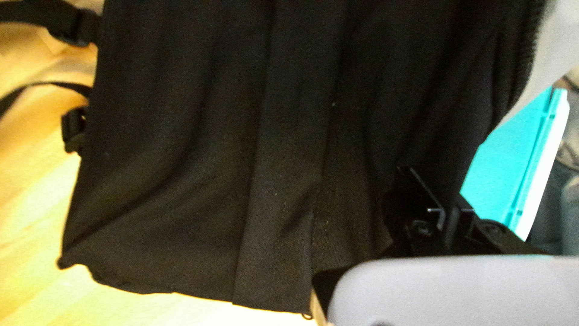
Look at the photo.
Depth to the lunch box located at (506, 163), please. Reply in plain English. Looking through the camera, the lunch box located at (506, 163) is about 22.6 cm away.
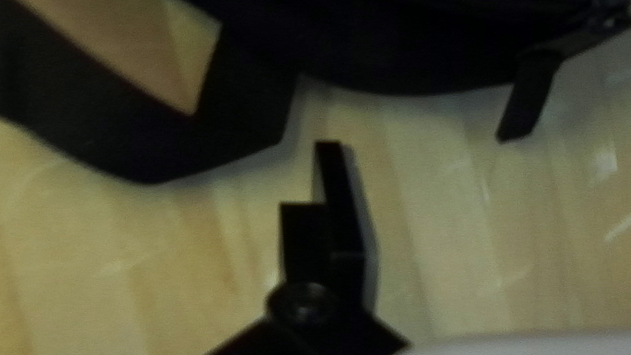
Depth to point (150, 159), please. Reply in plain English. Looking through the camera, point (150, 159) is about 17.9 cm away.
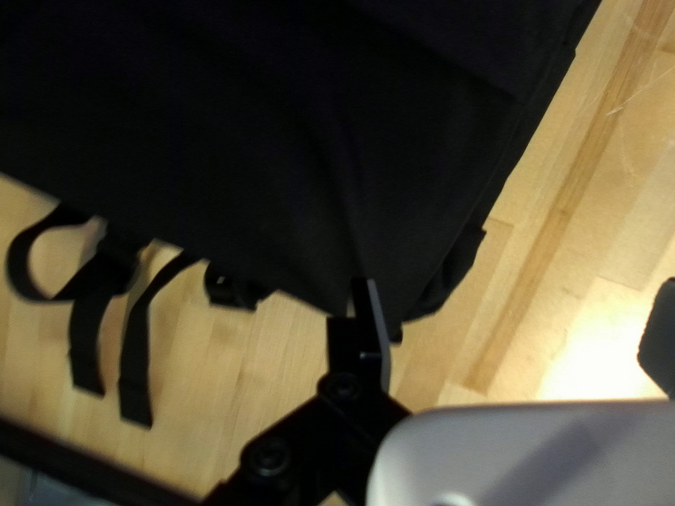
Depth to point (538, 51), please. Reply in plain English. Looking through the camera, point (538, 51) is about 26.8 cm away.
